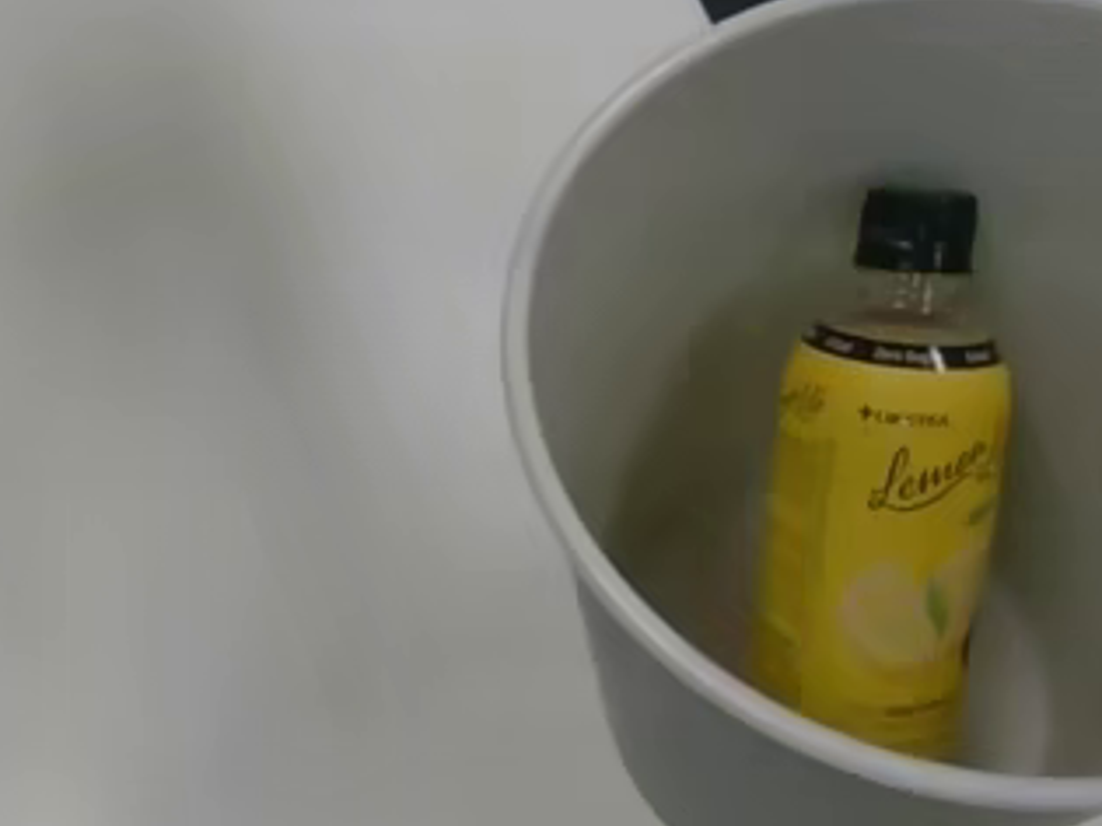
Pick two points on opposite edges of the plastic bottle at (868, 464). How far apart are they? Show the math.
Actual size ≈ 6.3 cm
Endpoints: (774, 450), (1002, 484)
Size in pixels = sqrt((1002 - 774)^2 + (484 - 450)^2) = 231 px
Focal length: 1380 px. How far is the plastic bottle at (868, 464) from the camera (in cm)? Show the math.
Depth = focal length * actual size / size in pixels = 1380 * 6.3 / 231 = 37.6 cm
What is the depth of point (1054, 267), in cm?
39.3
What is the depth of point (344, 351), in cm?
59.0
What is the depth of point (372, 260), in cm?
61.0
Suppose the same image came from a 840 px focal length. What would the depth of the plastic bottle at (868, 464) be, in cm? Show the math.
Depth = focal length * actual size / size in pixels = 840 * 6.3 / 231 = 22.9 cm
